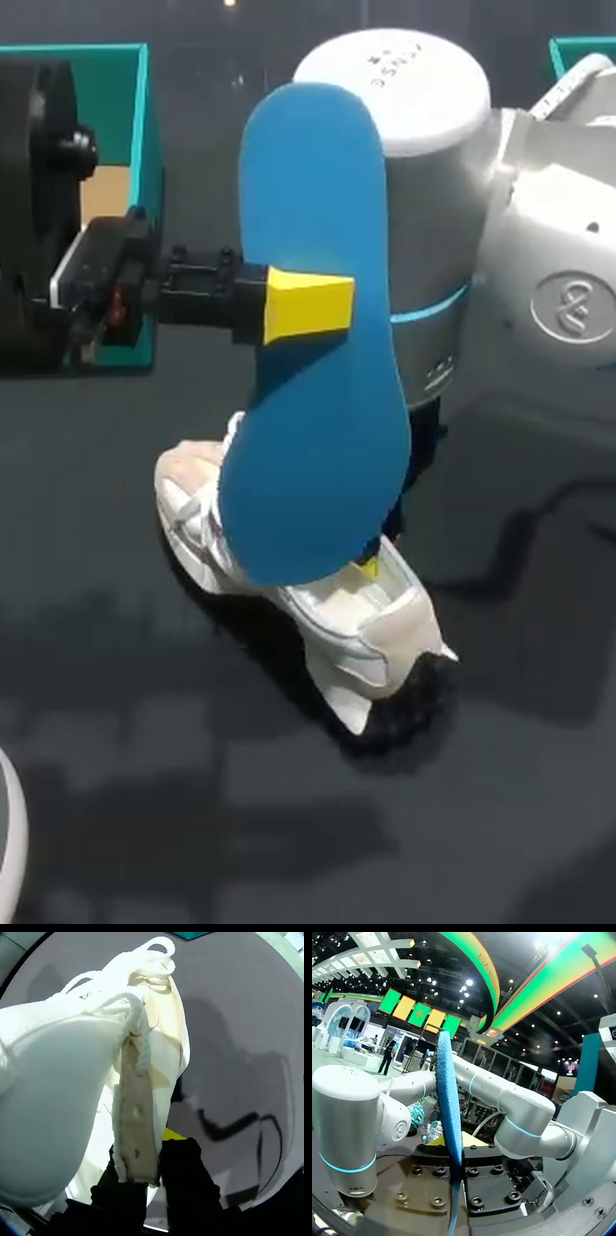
### Looking at this photo, what's the depth of pixel (392,1052)? Use m. Round it. Number only.
4.5

### Distance from camera to pixel (532,1006) minus distance to pixel (569,1142): what is it? Use m. Round it. Number only.
3.7

### Tell me the distance from the camera to pixel (377,1171). Use m. Round it. Number only.
0.4

### distance pixel (542,1183) and pixel (513,1000)
Use m. Round it. Number only.
5.5

### Which is closer: pixel (542,1183), pixel (464,1115)?
pixel (542,1183)

### What's the range from the camera to pixel (513,1000)? Use m. Round it. Number only.
4.2

